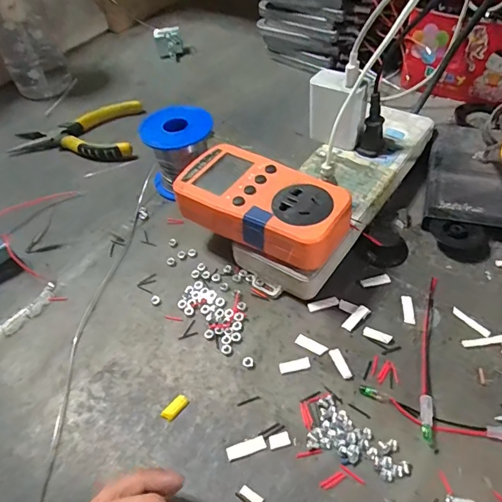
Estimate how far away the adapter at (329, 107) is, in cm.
38.0
